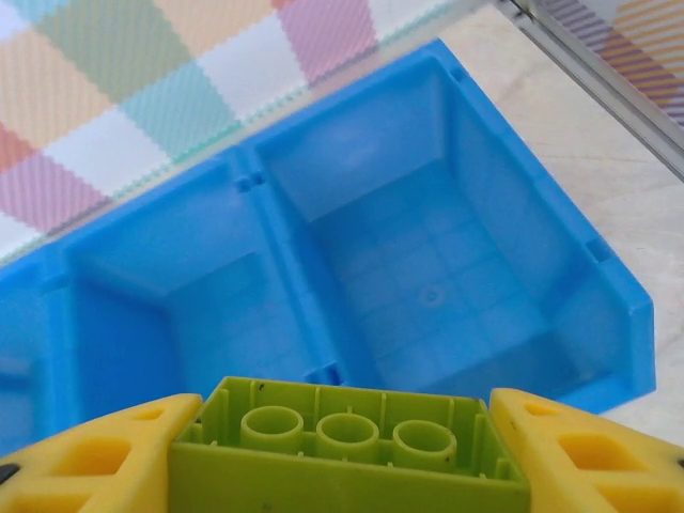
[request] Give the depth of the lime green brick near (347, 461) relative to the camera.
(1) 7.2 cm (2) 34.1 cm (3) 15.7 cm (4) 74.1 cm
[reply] (1)
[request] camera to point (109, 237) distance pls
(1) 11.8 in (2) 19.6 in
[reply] (1)
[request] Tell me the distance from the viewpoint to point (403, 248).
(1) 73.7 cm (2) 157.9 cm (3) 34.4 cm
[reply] (3)
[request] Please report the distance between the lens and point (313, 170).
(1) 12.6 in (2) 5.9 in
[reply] (1)
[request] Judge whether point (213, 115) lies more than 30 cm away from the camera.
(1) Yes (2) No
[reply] (1)
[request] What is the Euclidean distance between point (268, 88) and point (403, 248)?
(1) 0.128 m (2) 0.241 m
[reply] (2)
